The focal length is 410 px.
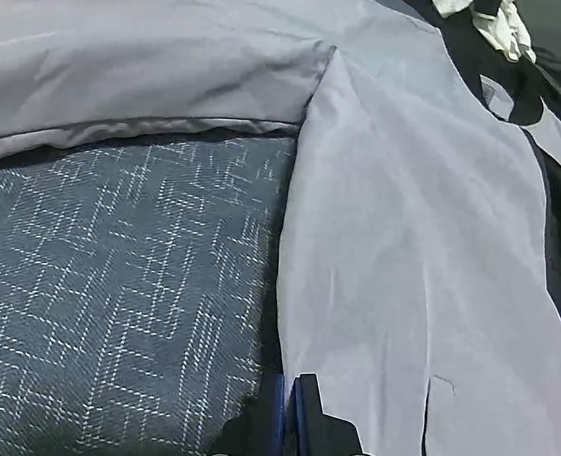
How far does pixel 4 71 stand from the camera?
117 mm

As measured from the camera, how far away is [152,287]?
0.131 metres

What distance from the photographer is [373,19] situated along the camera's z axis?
31.9cm

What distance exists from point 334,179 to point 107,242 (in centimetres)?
9.9

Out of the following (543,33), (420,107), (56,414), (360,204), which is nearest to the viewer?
(56,414)

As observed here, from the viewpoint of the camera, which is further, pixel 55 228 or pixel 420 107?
pixel 420 107

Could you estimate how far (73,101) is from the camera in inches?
5.37

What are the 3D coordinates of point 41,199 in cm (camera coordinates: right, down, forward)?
(-8.8, -1.2, 13.1)

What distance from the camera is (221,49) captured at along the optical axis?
162 mm

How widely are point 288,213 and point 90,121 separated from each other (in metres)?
0.089

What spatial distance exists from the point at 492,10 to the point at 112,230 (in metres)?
0.650

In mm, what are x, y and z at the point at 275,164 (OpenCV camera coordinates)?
(-2, -30, 190)

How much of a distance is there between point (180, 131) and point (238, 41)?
4.8 cm

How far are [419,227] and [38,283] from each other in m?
0.166

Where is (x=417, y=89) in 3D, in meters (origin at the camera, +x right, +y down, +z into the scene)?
(0.101, -0.106, 0.280)

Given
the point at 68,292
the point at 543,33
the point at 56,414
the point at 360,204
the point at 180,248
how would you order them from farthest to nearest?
the point at 543,33, the point at 360,204, the point at 180,248, the point at 68,292, the point at 56,414

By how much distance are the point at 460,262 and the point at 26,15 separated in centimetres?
26.5

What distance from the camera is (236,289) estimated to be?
14.4cm

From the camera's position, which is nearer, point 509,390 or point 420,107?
point 509,390

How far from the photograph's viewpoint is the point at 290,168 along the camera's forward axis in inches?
7.57

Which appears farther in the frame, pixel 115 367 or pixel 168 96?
pixel 168 96

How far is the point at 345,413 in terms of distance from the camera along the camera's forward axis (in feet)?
0.413

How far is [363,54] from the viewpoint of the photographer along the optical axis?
266mm
